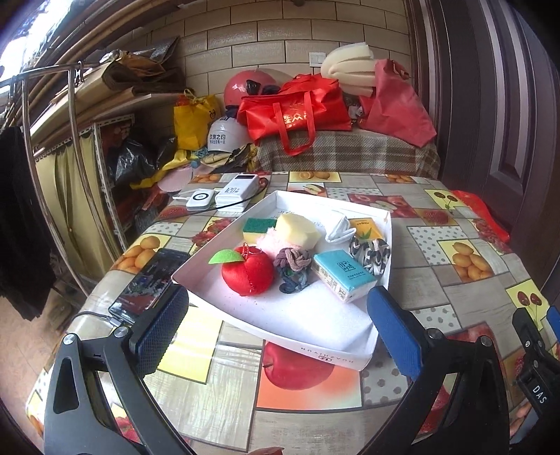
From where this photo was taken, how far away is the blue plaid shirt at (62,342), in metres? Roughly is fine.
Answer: The camera can't see the blue plaid shirt from here.
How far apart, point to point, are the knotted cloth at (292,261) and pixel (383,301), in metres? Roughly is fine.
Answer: Straight line: 0.16 m.
